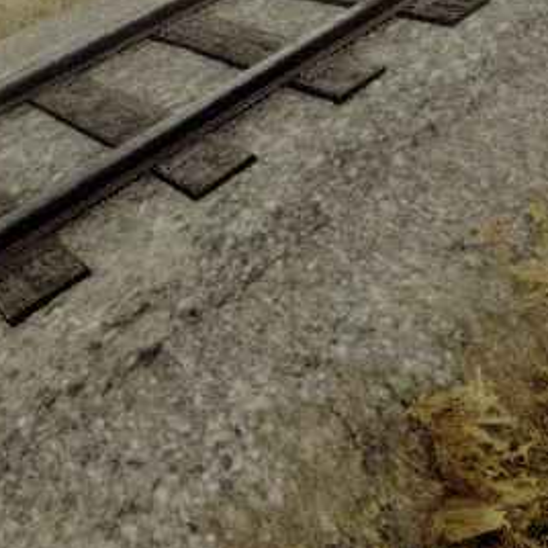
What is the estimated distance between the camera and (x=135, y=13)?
558 centimetres

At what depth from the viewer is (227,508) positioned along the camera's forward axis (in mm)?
2630

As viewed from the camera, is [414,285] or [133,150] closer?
[414,285]

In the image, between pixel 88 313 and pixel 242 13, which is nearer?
pixel 88 313

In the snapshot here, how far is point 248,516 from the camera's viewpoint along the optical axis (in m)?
2.63

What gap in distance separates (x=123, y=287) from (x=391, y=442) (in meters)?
1.38

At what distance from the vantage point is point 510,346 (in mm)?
3221

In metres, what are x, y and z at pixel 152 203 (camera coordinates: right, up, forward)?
(-0.71, 0.41, 3.69)

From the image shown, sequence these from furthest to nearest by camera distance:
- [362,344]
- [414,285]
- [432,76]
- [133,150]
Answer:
[432,76] → [133,150] → [414,285] → [362,344]

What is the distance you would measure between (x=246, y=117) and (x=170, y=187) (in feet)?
2.65

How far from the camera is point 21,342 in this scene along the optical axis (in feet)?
9.90

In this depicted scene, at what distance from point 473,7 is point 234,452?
12.3 ft

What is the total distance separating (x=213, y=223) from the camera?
3545 mm

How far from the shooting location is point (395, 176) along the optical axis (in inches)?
155

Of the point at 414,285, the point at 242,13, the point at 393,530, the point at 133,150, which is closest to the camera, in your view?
the point at 393,530

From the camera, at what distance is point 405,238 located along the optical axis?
3.57 metres

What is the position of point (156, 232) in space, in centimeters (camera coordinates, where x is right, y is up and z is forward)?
(-65, 23, 351)

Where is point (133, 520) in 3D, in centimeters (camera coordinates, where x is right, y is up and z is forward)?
(-55, -92, 258)

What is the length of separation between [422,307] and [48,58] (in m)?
3.72

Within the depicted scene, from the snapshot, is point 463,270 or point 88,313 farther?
point 463,270

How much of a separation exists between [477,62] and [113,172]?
2544 mm

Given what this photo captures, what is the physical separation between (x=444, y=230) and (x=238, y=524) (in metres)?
1.82

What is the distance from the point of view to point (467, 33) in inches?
187
